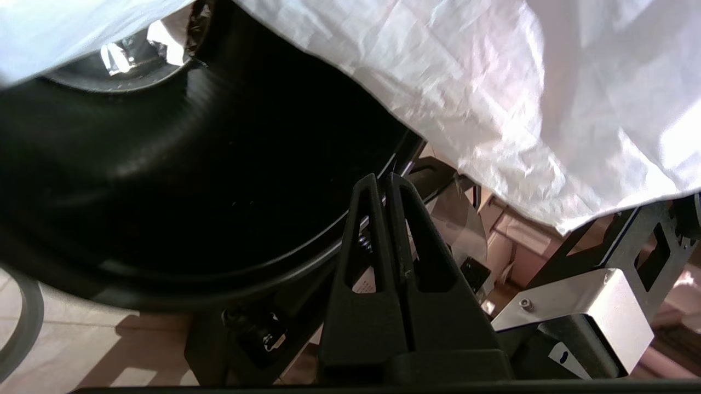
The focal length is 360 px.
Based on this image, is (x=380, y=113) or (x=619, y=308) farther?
(x=619, y=308)

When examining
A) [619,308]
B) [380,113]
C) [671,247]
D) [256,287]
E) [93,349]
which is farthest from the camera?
[93,349]

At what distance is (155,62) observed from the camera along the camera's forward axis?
13.33 inches

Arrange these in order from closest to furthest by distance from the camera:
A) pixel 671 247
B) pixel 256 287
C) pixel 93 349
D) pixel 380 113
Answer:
1. pixel 256 287
2. pixel 380 113
3. pixel 671 247
4. pixel 93 349

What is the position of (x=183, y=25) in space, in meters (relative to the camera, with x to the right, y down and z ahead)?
(-0.155, -0.170, 0.339)

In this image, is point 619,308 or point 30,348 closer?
point 619,308

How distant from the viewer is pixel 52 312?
422 millimetres

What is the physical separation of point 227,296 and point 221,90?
0.22m

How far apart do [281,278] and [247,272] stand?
2.1 cm

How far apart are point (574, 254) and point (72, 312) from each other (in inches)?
22.31

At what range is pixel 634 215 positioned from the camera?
12.94 inches

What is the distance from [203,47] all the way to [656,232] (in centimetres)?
48.9

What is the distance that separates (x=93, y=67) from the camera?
1.014 ft

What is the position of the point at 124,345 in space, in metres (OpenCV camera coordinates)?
(-0.322, 0.202, 0.519)

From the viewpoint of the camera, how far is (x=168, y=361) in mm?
593

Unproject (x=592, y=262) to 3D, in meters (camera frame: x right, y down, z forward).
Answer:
(0.218, 0.051, 0.317)

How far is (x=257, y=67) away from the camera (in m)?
0.32

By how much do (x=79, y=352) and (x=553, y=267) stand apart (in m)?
0.58

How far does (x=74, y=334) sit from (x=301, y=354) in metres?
0.33

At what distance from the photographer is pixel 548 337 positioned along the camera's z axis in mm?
308

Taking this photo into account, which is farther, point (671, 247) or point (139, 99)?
point (671, 247)

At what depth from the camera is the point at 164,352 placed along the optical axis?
57.6 cm

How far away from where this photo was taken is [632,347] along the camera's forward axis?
327mm
